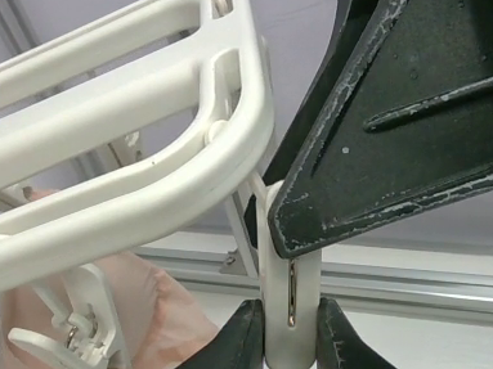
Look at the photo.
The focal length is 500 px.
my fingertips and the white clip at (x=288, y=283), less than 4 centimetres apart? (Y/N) Y
